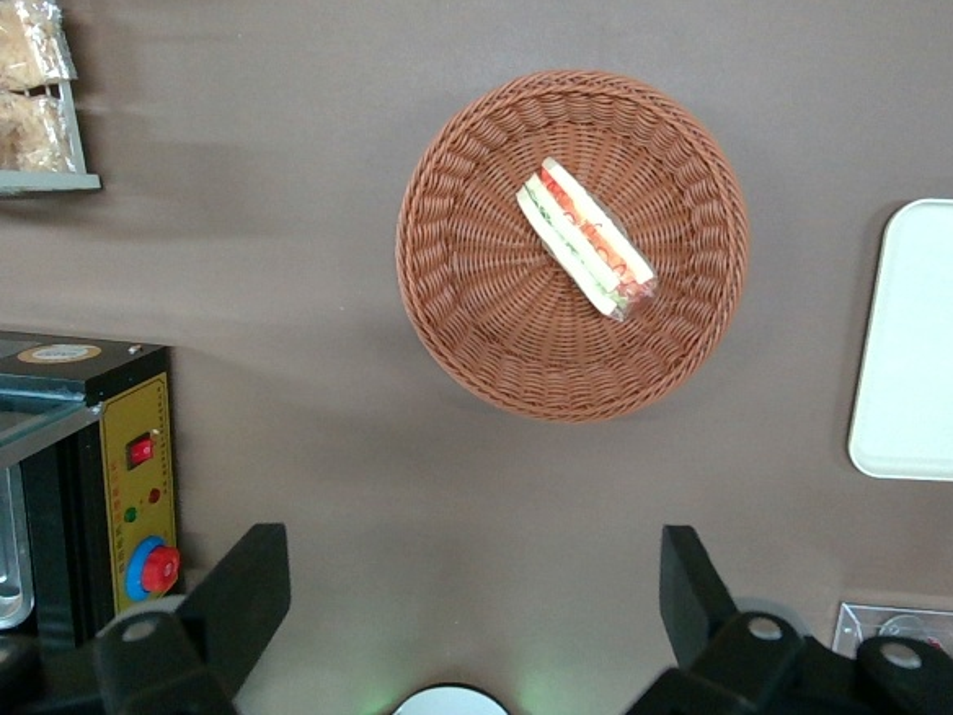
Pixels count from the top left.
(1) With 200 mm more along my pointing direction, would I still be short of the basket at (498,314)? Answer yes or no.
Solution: yes
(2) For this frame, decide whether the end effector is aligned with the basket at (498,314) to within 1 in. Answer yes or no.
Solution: yes
